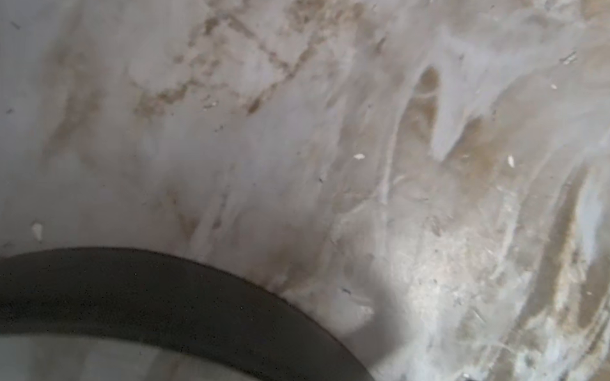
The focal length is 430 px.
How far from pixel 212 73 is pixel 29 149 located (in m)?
0.04

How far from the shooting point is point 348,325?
0.11 metres

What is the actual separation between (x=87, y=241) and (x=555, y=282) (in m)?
0.12

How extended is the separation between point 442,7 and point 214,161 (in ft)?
0.21

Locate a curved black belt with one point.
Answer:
[87,283]

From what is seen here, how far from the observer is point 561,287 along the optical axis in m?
0.12

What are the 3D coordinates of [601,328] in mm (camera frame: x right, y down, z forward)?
(82, 36, 124)

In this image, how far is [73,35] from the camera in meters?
0.09

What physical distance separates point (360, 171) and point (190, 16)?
0.05 m

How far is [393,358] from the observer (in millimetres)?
115

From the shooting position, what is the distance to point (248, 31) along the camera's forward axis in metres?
0.09

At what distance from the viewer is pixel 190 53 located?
93mm

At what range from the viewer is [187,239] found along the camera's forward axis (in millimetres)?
100

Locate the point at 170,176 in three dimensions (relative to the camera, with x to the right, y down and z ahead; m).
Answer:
(-0.031, -0.003, 0.097)

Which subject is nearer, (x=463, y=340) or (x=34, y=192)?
(x=34, y=192)

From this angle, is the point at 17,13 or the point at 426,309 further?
the point at 426,309

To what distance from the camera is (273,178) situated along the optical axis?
10.1 centimetres
